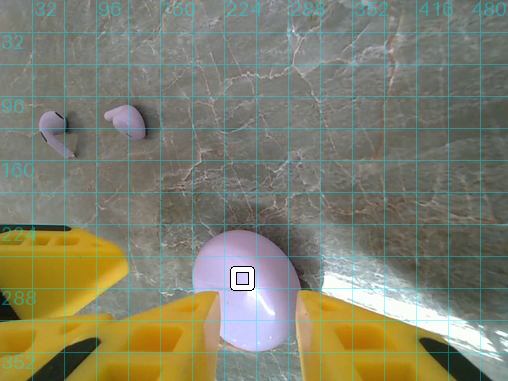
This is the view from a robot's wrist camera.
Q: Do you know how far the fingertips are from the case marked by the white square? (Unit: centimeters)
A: 2.2
